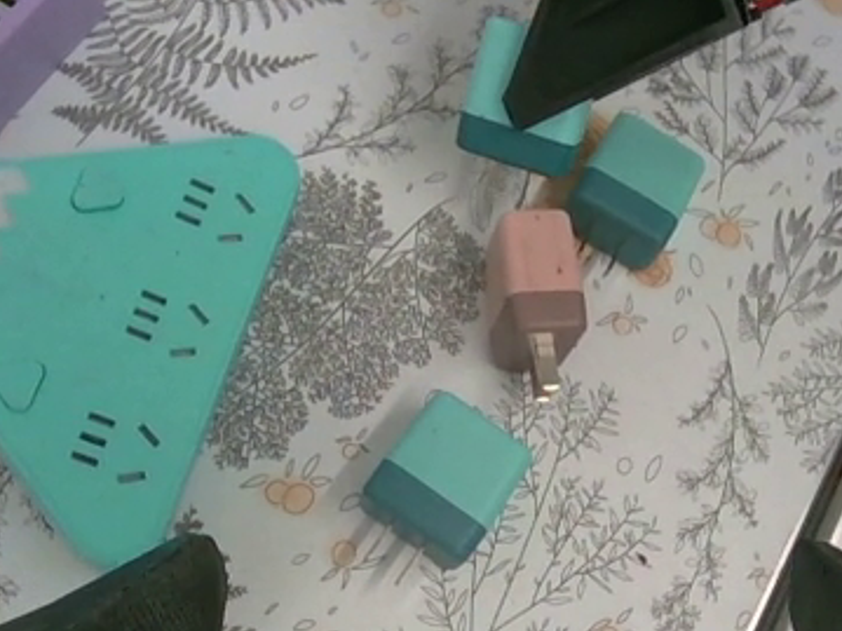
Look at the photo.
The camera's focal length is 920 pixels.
1. Measured side to side, is the pink plug at pixel (533, 275) larger than 2 cm?
Yes
2. Find the depth of the pink plug at pixel (533, 275). A rough figure will do.
~31 cm
3. Give me a length estimate for the pink plug at pixel (533, 275). A rough figure will do.
~6 cm
